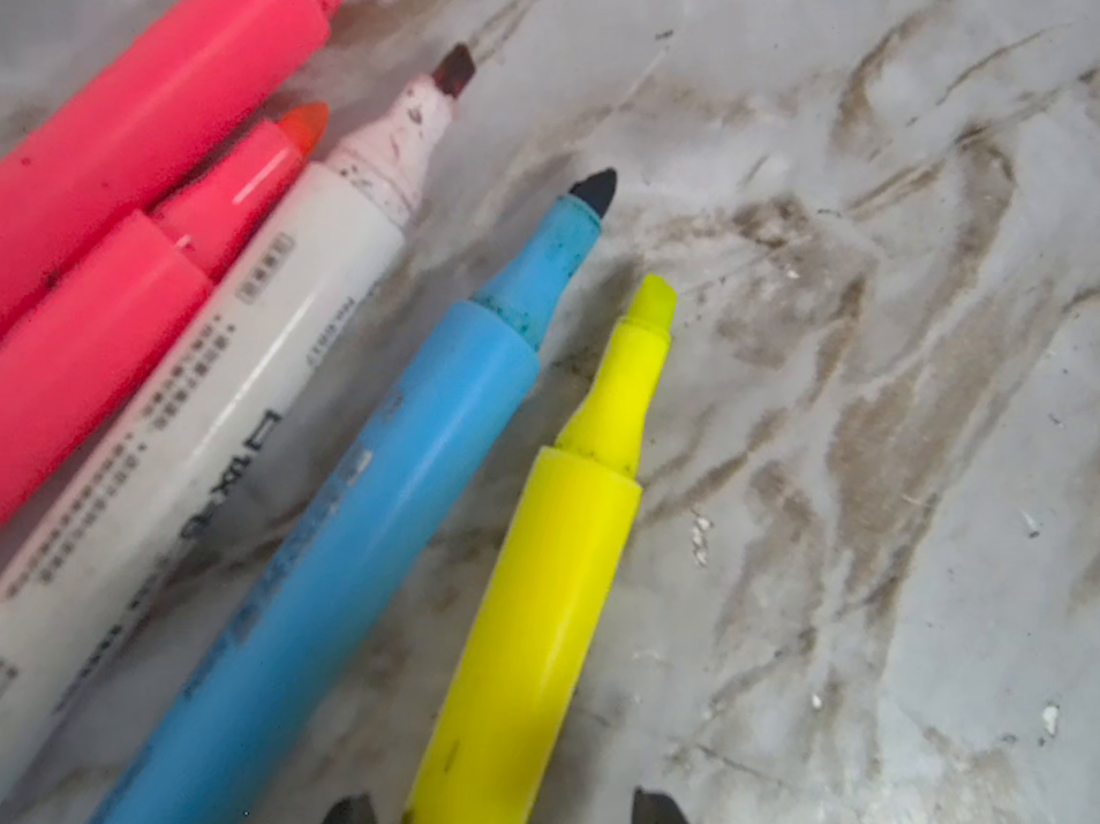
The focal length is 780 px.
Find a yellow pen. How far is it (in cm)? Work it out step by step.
Position in the image: (535, 591)
Endpoints: (464, 650), (574, 689)
Apparent span = √((574 − 464)² + (689 − 650)²) = 117 px
Actual span ≈ 1.4 cm
Distance = focal length × actual span ÷ apparent span = 780 × 1.4 ÷ 117 = 9.3 cm
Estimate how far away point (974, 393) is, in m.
0.12
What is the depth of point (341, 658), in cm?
9.8
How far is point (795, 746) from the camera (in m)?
0.11
